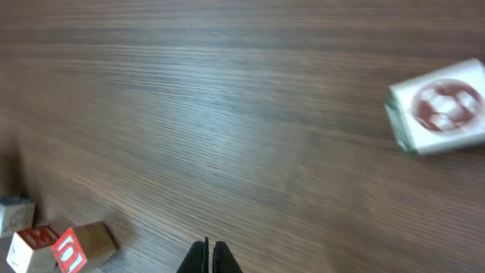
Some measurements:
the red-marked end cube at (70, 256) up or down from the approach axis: down
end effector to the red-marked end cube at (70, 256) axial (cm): 8.4
